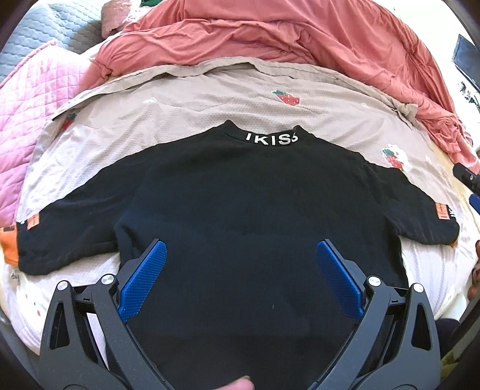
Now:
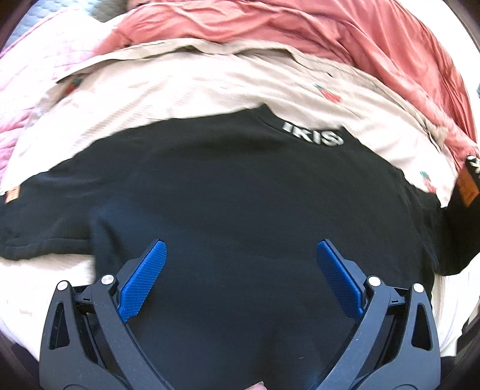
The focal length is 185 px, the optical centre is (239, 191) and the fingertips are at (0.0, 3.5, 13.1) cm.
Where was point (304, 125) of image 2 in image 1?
[264, 131]
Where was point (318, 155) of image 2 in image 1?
[277, 155]
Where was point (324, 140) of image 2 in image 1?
[280, 141]
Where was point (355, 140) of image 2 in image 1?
[309, 135]
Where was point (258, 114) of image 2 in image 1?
[224, 130]
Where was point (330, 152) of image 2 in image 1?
[286, 150]
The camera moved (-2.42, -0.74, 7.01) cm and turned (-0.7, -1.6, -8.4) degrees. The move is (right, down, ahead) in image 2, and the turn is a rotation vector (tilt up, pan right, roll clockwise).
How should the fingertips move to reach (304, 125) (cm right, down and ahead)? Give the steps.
In image 1: (264, 131)
Lens distortion: too large to triangulate
Depth by eye ≈ 24.0 cm
Right of the camera ≈ 9.2 cm
Down from the camera ≈ -9.4 cm
From the fingertips = (right, down, depth) - fingertips = (9.2, -9.4, 24.0) - (0.0, 3.5, 13.1) = (9.2, -12.9, 10.9) cm
Would the fingertips close on that exact spot? no
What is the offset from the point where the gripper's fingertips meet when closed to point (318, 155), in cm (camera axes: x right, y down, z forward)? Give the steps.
In image 1: (277, 155)
Lens distortion: too large to triangulate
Depth by eye ≈ 20.7 cm
Right of the camera ≈ 9.5 cm
Down from the camera ≈ -4.4 cm
From the fingertips = (right, down, depth) - fingertips = (9.5, -4.4, 20.7) - (0.0, 3.5, 13.1) = (9.5, -7.9, 7.6) cm
Would the fingertips close on that exact spot? no
